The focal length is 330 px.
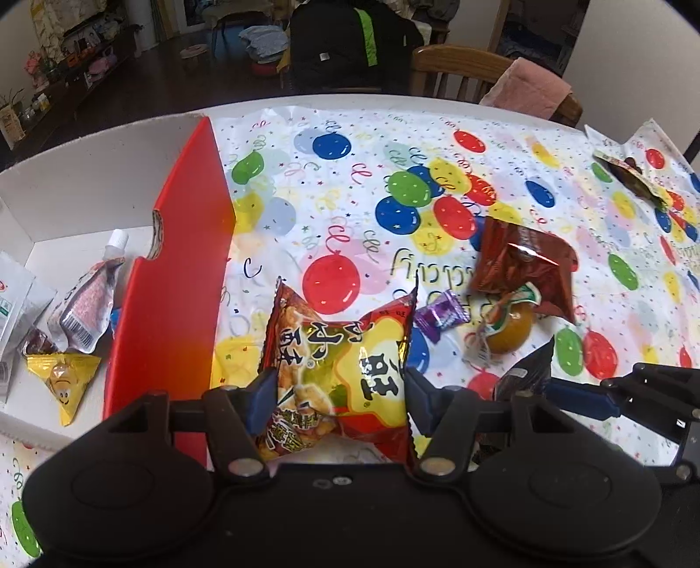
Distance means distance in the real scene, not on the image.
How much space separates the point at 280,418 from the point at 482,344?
135mm

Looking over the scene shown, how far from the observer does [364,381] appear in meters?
0.125

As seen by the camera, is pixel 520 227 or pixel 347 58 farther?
pixel 347 58

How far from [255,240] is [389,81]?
5.410 feet

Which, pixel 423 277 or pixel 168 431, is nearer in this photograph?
pixel 168 431

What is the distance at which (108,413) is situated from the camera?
0.283 feet

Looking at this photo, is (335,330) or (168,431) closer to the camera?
(168,431)

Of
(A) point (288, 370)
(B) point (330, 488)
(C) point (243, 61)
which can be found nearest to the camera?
(B) point (330, 488)

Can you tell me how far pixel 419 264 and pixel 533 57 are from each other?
3351mm

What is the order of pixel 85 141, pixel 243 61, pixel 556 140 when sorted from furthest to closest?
pixel 243 61, pixel 556 140, pixel 85 141

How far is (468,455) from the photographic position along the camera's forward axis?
6.2cm

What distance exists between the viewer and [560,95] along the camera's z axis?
0.516 m

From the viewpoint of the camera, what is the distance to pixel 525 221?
284 millimetres

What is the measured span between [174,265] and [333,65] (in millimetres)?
1641

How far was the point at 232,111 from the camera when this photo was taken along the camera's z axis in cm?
35.9

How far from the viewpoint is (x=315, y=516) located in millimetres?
48

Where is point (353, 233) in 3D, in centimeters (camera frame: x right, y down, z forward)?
(0.8, -5.1, 26.0)

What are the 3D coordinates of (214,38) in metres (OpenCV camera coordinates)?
(-1.231, -2.467, 2.177)

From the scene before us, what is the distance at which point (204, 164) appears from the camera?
0.594 feet

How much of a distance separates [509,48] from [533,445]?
11.286 feet

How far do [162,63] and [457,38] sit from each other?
2771 millimetres

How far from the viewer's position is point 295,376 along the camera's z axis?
12.9 cm

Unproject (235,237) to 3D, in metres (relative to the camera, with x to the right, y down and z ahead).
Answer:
(-0.089, -0.050, 0.255)
